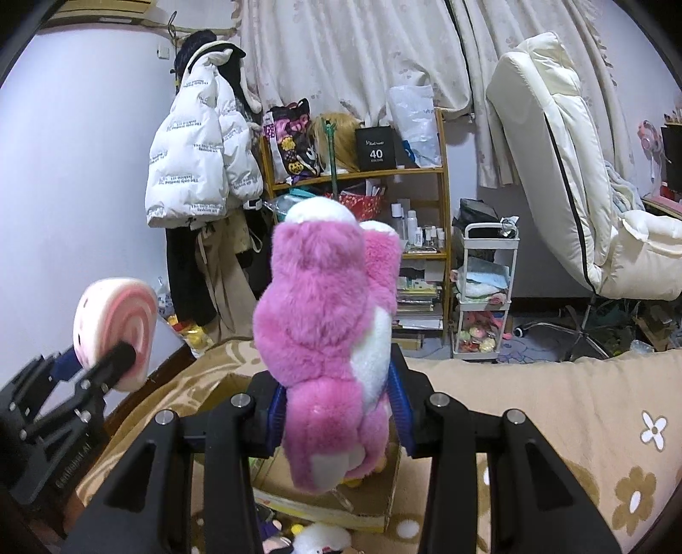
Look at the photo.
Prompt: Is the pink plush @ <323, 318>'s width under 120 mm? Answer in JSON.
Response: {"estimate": true}

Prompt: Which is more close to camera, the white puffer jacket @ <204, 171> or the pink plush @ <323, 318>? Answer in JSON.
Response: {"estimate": "pink plush"}

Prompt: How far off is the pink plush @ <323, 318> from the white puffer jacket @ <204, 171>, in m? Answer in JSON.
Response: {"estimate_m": 0.843}

